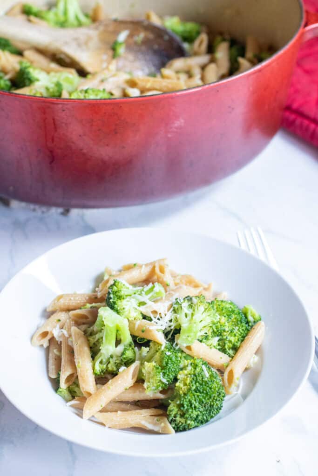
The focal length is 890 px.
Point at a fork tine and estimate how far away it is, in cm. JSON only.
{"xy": [267, 250], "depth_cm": 69.9}
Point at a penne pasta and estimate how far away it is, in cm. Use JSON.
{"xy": [114, 405], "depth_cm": 57.7}
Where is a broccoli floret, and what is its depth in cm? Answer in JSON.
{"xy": [210, 323], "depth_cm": 59.8}
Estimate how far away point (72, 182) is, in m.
0.701
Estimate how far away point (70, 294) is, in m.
0.641
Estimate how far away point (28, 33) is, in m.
0.839
